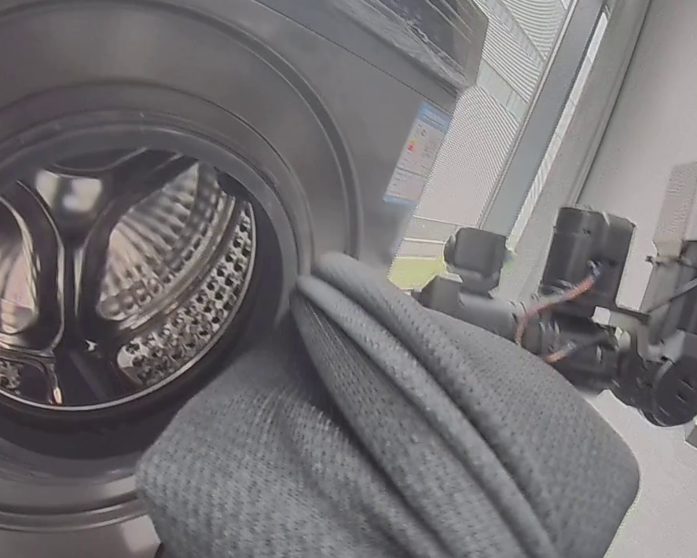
depth reading for the spot at (693,12): 149.0 centimetres
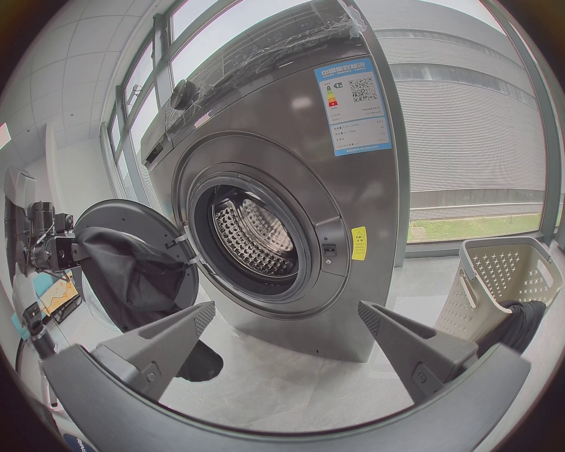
depth reading for the spot at (330,149): 16.4 centimetres
